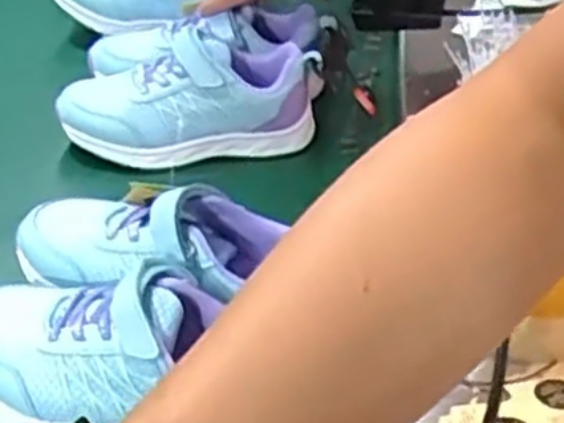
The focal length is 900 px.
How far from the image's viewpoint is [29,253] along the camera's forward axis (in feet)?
1.741

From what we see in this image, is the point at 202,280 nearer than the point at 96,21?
Yes

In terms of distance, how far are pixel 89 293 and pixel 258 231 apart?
112 mm

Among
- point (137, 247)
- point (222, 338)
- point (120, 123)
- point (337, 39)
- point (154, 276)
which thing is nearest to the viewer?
point (222, 338)

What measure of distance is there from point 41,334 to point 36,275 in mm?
80

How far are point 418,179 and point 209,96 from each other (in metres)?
0.390

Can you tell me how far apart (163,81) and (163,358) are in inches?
11.09

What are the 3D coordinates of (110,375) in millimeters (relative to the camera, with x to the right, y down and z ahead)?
(-82, 79, 430)

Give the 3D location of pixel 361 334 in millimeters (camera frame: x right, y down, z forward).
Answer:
(22, 35, 256)

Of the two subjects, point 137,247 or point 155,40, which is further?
point 155,40

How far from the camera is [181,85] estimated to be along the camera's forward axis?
0.643 m

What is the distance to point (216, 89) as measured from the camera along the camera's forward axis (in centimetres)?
64.4

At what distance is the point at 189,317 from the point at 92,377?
0.055m

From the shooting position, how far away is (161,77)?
0.651 m

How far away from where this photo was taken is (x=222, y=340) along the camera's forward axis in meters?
0.260

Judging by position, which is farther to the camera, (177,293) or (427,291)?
(177,293)

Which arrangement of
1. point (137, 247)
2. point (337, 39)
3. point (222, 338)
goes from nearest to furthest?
point (222, 338)
point (137, 247)
point (337, 39)

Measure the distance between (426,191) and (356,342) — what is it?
51 millimetres

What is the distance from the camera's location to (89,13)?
2.586 feet

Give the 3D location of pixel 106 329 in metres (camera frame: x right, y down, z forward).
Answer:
(-0.085, 0.058, 0.436)

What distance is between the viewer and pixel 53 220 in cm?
53.0

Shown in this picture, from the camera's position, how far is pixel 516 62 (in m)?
0.287

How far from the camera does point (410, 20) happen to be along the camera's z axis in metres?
0.686
